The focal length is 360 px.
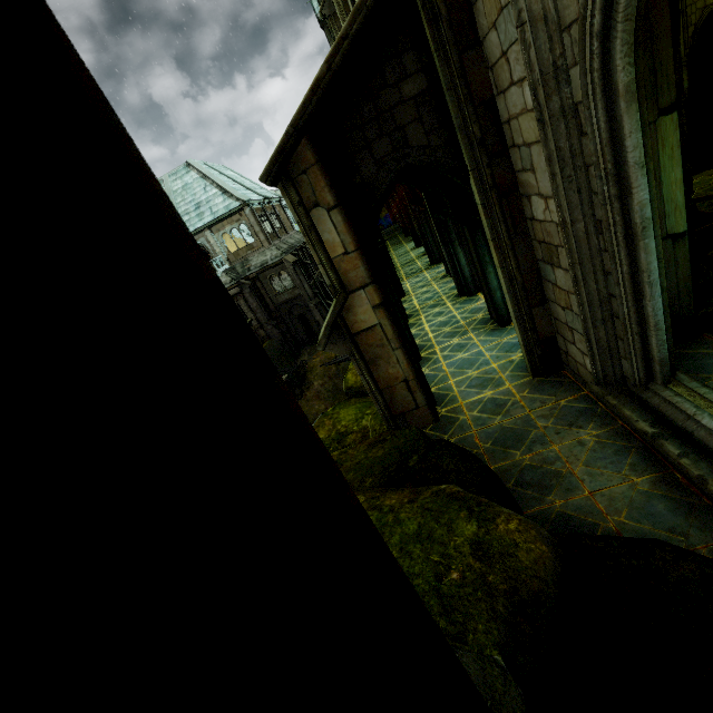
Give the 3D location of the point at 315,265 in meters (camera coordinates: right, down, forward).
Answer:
(-4.79, -10.69, 41.97)

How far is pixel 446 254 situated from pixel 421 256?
8.85m

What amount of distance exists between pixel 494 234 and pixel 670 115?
2.40 meters

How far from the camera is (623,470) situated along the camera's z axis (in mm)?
4738

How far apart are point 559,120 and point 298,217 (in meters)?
3.72

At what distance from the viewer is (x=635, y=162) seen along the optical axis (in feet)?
12.4

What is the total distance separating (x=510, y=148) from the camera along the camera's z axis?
17.4ft

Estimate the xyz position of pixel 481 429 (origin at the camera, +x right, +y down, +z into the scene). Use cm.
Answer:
(231, 134, 657)

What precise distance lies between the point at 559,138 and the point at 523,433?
4.33 meters

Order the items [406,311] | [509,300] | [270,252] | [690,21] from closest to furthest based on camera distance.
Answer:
[509,300] → [406,311] → [690,21] → [270,252]

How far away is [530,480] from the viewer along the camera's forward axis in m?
5.22

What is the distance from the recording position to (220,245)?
3334cm

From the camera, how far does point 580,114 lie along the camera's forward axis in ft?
13.1

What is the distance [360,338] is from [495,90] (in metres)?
4.18

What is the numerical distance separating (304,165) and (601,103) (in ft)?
12.2

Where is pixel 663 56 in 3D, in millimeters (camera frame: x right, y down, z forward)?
(3491, -3415, 4055)

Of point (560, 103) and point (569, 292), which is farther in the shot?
point (569, 292)

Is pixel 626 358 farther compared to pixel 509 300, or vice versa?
pixel 509 300

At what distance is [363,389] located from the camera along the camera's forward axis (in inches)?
439

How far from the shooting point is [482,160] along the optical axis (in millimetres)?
5426

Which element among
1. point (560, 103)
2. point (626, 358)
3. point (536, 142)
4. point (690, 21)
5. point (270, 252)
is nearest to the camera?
point (560, 103)

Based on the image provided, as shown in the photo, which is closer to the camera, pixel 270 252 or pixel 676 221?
pixel 676 221

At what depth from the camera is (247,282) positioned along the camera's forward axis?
31984 mm
